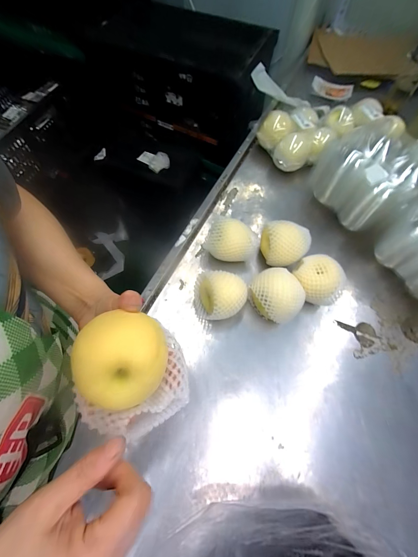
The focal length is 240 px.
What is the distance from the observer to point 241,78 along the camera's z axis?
0.782 meters

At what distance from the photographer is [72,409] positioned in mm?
336

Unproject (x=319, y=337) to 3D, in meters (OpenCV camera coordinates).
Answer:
(0.229, 0.121, 0.508)

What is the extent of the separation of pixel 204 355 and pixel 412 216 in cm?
49.2

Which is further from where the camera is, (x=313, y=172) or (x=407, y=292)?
(x=313, y=172)

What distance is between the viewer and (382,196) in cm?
53.4

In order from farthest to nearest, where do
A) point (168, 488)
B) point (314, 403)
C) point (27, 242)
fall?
point (314, 403), point (168, 488), point (27, 242)

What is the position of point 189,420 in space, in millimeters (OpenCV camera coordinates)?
(-36, 254, 439)

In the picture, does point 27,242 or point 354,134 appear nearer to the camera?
point 27,242

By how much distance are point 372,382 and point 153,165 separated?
1006 millimetres

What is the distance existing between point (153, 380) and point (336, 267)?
42.2 cm

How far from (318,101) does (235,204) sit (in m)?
0.566

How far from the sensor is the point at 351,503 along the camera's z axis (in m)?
0.389

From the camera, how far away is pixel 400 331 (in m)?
0.510

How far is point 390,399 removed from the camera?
46.1cm

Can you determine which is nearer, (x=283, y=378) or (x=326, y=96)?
(x=283, y=378)

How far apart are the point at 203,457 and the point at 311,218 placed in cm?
62.9

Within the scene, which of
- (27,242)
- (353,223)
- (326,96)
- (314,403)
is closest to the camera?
(27,242)

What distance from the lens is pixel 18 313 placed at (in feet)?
0.703

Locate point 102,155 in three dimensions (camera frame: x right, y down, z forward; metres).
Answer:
(-0.436, -0.506, 1.005)

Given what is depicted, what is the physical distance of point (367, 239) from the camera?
59.2 centimetres

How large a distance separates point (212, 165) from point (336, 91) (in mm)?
527

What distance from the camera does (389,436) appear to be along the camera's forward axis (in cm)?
43.6
